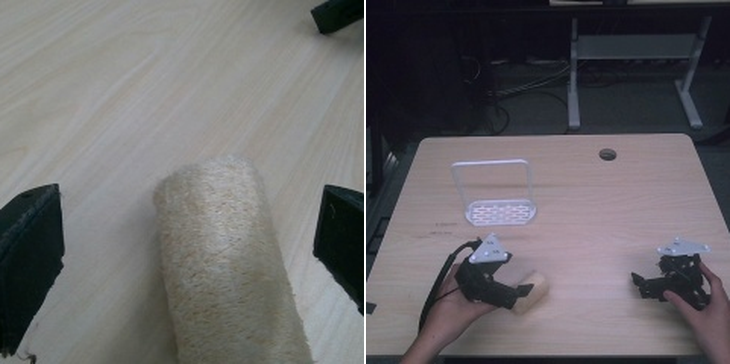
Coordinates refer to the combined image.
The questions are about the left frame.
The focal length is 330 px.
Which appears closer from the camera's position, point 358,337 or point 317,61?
point 358,337

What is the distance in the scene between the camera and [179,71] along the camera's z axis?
22.8 cm

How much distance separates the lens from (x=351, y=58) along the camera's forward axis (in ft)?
0.845

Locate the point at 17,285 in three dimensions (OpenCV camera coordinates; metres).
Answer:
(-0.035, 0.022, 0.068)

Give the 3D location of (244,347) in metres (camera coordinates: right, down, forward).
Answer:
(0.020, 0.053, 0.105)

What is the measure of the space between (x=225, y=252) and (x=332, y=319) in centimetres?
8.0

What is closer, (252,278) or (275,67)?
(252,278)

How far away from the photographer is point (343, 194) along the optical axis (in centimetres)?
8.9

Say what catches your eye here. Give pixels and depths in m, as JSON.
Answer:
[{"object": "beige loofah roll", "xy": [226, 257], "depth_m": 0.117}]

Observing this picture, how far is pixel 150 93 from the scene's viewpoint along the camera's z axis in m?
0.215

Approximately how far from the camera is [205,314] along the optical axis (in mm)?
112

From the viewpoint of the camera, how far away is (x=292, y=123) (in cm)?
21.7

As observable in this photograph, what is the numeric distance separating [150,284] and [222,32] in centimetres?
19.8

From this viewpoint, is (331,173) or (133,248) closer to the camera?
(133,248)

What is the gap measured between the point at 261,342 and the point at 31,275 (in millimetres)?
74

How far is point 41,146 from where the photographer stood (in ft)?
0.603

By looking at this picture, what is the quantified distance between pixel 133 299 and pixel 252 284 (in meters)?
0.062

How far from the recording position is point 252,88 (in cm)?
22.9
